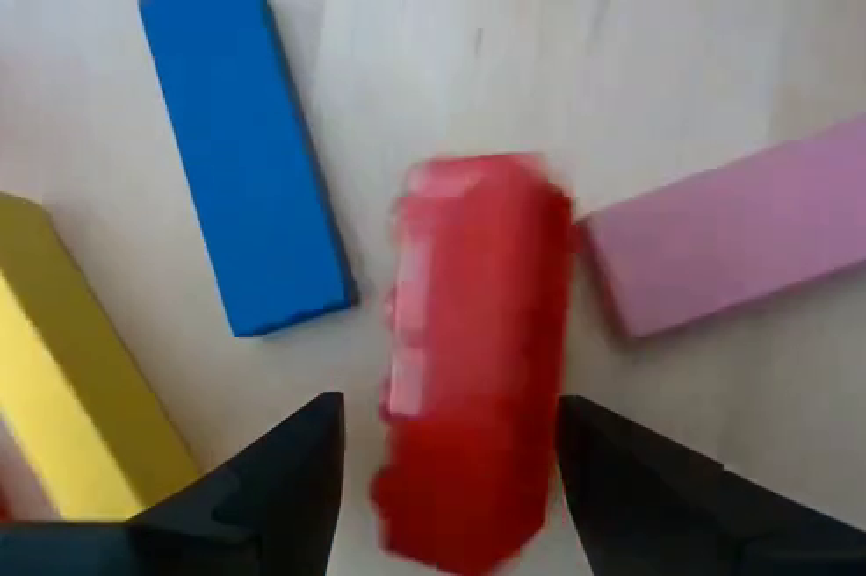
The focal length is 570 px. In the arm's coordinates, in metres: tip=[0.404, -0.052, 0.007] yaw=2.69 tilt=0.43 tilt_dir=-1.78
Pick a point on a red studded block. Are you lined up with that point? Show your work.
Red studded block: at (471, 352)
Spot straight below the gripper: (437, 420)
Error right in the image ~ 0.006 m
Error up in the image ~ 0.013 m
Image right, in the arm's axes = (cos(yaw), sin(yaw)) = (cos(2.69), sin(2.69)) = (-0.900, 0.436)
Image up, in the arm's axes = (-sin(yaw), cos(yaw)) = (-0.436, -0.900)
Move = error right * image right + error up * image up = 0.006 * (-0.900, 0.436) + 0.013 * (-0.436, -0.900) = (-0.011, -0.009) m
New position = tip + move = (0.404, -0.052) + (-0.011, -0.009) = (0.393, -0.061) m
Length of the move = sqrt((-0.011)**2 + (-0.009)**2) = 0.014 m
Lined up (within 0.02 m)? 0.014 < 0.02, so yes
